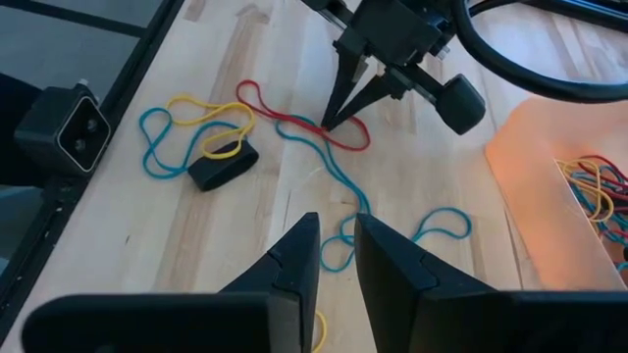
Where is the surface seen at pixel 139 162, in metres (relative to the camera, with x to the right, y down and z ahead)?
(-0.139, -0.011, 0.255)

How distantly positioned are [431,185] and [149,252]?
0.809 feet

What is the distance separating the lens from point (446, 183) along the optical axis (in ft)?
1.02

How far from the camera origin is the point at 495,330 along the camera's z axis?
0.134 feet

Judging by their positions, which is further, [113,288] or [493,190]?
[493,190]

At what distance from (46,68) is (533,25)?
126.4 centimetres

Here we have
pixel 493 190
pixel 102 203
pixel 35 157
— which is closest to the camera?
pixel 35 157

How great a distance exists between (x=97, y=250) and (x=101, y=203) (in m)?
0.04

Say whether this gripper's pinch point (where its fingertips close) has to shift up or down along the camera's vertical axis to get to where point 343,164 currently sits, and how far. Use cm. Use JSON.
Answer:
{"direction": "up", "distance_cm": 2.9}

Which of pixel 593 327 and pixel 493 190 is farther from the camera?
pixel 493 190

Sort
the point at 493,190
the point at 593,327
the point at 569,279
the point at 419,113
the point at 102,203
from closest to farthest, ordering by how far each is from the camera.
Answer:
the point at 593,327 → the point at 102,203 → the point at 569,279 → the point at 493,190 → the point at 419,113

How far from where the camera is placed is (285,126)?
0.994ft

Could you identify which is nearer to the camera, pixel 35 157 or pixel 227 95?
pixel 35 157

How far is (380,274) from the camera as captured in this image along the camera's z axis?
0.08 m

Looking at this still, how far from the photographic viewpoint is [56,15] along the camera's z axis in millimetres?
1088

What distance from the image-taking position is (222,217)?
0.25m

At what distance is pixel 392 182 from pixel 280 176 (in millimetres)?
105

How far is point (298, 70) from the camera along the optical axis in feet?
1.12

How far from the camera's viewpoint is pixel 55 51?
1008 millimetres

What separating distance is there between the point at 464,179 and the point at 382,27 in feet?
0.58

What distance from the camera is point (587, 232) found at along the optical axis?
236 mm

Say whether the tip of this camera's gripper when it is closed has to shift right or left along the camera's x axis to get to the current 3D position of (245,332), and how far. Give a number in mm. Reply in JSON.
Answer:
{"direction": "left", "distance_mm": 18}

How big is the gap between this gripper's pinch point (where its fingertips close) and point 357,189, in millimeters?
179

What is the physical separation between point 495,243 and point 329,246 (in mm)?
157

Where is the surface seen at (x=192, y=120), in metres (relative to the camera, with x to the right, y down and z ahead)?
(-0.107, -0.050, 0.284)

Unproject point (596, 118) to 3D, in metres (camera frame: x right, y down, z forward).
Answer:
(0.304, -0.062, 0.341)

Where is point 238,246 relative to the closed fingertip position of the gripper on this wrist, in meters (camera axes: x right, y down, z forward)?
(-0.066, 0.035, 0.131)
